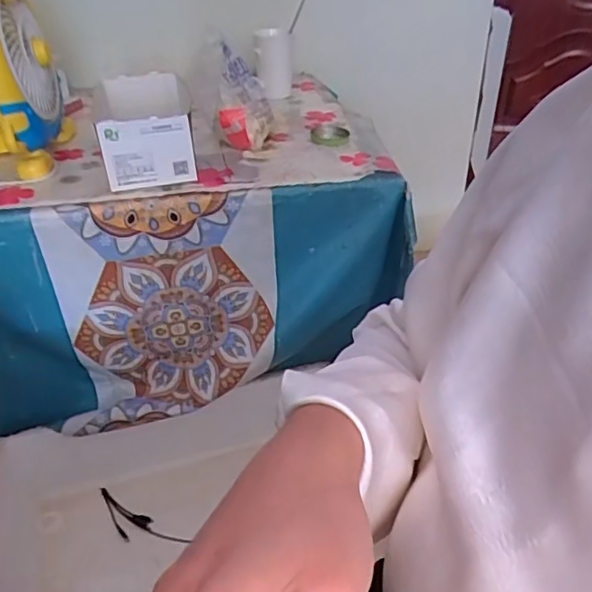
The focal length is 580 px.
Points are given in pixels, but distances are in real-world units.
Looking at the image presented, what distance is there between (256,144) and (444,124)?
112.7 cm

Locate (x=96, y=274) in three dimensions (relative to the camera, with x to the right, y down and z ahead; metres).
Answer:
(-0.283, -0.031, 0.825)

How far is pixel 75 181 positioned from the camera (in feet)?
2.72

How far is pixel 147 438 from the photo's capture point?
0.99m

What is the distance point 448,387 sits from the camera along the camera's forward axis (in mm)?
274

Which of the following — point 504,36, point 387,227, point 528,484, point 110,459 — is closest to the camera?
point 528,484

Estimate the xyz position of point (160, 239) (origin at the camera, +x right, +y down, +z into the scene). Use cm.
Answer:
(-19.1, -8.0, 82.3)

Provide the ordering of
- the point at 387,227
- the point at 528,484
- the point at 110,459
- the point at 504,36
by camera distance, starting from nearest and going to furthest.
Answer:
the point at 528,484 < the point at 387,227 < the point at 110,459 < the point at 504,36

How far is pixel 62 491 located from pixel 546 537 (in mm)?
929

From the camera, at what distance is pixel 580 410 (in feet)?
0.69

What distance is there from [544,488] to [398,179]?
699 millimetres

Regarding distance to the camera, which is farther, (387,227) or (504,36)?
(504,36)

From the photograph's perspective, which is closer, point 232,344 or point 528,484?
point 528,484

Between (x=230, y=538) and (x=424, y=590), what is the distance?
0.300 ft

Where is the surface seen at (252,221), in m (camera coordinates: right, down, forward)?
(-0.062, -0.108, 0.842)

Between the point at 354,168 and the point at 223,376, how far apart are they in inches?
15.22

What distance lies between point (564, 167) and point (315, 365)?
2.834ft

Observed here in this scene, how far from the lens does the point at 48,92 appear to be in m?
0.84

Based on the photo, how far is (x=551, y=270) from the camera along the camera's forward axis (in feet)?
0.80

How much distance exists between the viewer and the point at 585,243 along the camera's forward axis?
0.23 m

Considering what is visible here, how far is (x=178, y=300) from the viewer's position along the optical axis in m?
0.89

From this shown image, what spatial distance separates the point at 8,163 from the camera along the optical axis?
869 millimetres

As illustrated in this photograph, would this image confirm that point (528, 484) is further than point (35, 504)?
No
